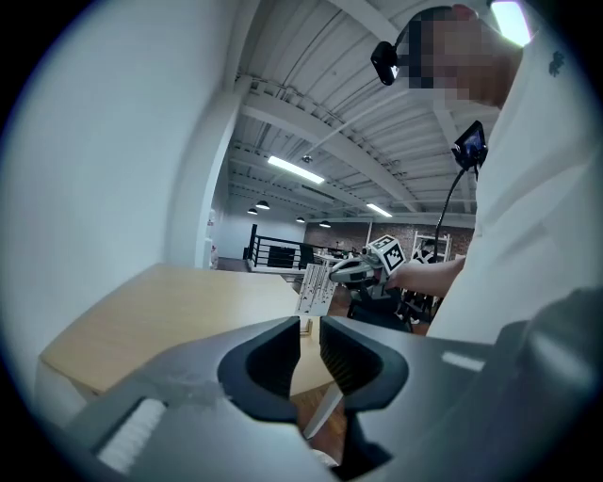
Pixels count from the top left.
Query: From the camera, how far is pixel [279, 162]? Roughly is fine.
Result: Approximately 227 centimeters.
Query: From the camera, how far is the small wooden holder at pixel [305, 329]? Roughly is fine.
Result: Approximately 52 centimeters.
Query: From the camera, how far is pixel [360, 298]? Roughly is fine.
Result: Approximately 120 centimeters.
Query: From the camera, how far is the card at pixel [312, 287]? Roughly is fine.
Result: Approximately 34 centimeters.
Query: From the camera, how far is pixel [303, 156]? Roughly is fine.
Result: Approximately 217 centimeters.
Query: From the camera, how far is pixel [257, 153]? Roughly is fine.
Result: Approximately 308 centimeters.
